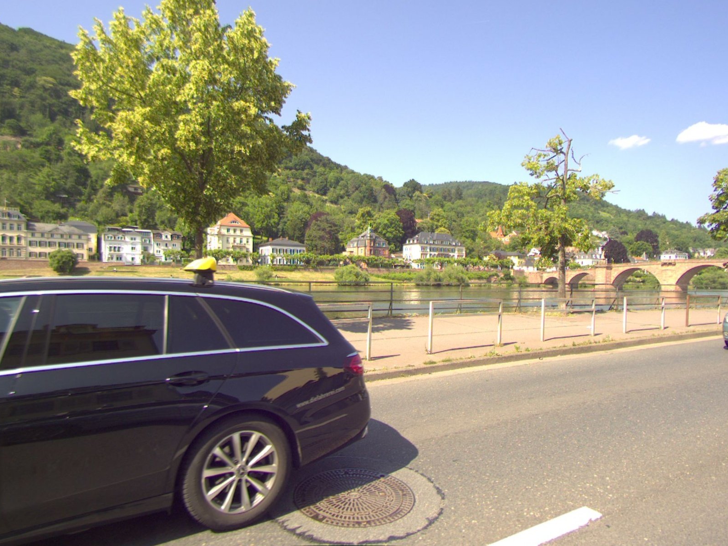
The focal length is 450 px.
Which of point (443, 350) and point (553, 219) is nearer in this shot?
point (443, 350)

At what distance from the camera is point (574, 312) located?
15.6 metres

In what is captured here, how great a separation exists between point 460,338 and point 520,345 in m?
1.25

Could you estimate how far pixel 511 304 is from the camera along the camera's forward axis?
16.2 meters

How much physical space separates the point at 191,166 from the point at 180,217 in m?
2.22

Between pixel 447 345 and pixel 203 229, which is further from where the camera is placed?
pixel 203 229

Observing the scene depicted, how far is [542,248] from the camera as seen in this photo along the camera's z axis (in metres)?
17.2

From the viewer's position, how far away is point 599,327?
40.0 ft

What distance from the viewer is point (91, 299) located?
253 cm

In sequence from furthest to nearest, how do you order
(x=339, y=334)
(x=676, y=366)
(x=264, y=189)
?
(x=264, y=189)
(x=676, y=366)
(x=339, y=334)

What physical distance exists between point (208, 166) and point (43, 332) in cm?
682

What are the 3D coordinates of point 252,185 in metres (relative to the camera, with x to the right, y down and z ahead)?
(-2.89, -2.17, 11.51)

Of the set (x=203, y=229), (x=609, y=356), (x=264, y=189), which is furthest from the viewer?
(x=264, y=189)

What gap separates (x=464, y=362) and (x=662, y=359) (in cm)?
384

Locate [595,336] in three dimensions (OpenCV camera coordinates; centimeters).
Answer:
(538, 141, 1061)

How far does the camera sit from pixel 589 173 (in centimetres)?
1666

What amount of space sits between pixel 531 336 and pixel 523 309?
5.98 meters

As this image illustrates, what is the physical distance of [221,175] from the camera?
8.97 metres

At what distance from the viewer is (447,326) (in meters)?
11.4

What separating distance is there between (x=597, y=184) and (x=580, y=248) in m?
2.20

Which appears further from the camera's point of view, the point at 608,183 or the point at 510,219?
the point at 510,219

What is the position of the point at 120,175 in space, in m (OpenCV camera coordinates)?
(-5.17, -1.99, 9.35)

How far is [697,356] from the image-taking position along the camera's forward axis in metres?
8.86
